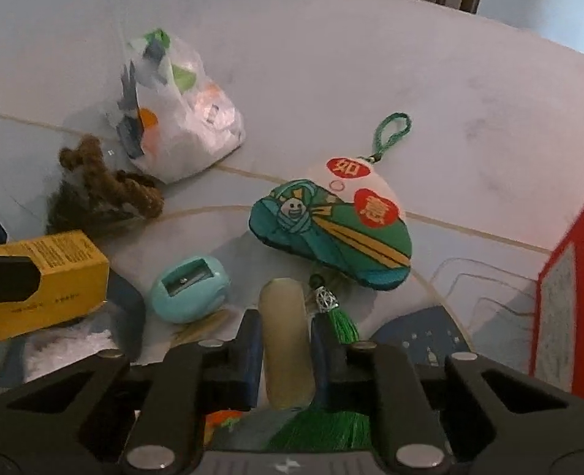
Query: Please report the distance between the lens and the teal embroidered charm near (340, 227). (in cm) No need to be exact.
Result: 21 centimeters.
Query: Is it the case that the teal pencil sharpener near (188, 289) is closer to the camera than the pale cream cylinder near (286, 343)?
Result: Nope.
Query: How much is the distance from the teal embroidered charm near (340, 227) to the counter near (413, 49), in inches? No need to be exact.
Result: 9 inches.
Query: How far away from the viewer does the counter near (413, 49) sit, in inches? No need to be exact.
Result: 15 inches.
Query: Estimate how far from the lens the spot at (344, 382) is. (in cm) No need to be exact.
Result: 9 centimeters.
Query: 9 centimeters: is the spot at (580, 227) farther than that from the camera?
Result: Yep.
